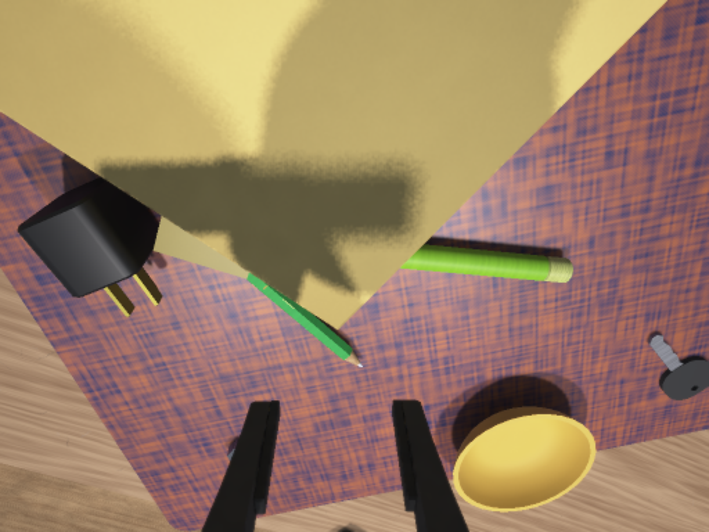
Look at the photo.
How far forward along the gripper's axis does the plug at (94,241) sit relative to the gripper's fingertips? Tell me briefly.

2.0 inches in the pointing direction.

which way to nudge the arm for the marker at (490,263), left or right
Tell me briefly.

I'm going with right.

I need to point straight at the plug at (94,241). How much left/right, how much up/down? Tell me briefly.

3.2 inches left and 1.0 inches up.

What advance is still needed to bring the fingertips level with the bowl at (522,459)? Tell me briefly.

Approx. 3.9 inches.

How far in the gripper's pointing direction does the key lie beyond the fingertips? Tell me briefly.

Looks like 4.0 inches.

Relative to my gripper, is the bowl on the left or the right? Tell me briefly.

Pretty sure it's right.

